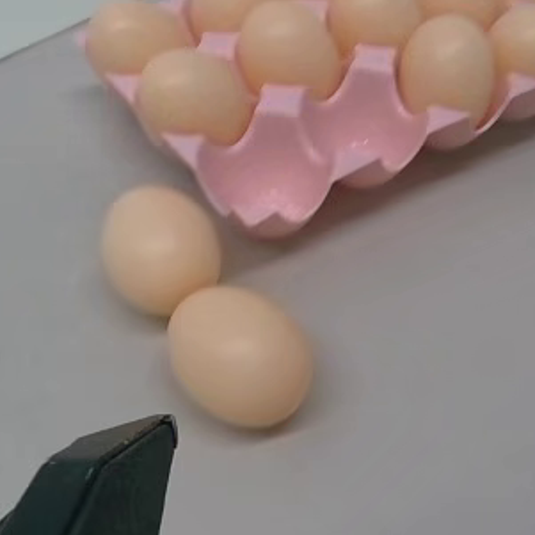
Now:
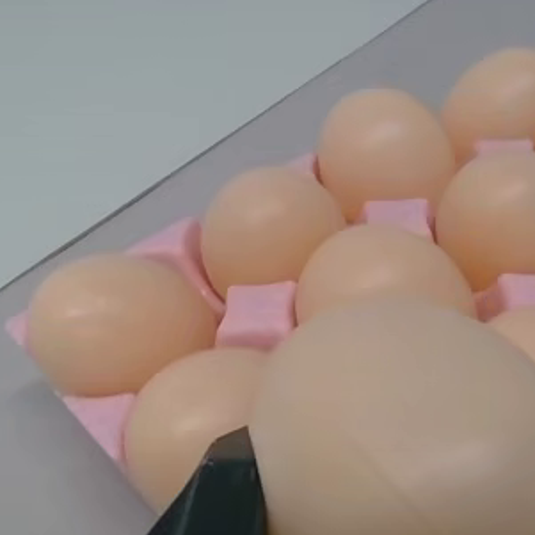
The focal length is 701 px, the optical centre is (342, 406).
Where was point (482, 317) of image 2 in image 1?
[343, 69]
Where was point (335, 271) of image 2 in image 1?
[260, 24]
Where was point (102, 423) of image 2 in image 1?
[125, 87]
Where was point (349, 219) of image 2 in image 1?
[286, 10]
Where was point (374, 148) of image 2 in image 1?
out of view
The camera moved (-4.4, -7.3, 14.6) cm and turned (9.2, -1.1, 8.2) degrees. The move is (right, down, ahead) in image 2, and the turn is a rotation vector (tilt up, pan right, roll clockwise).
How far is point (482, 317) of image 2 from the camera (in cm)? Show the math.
Match in image 1: (343, 69)
Lens distortion: too large to triangulate
Depth by eye ≈ 16.7 cm
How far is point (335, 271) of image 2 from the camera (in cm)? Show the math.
Match in image 1: (260, 24)
Lens distortion: too large to triangulate
Depth by eye ≈ 15.4 cm
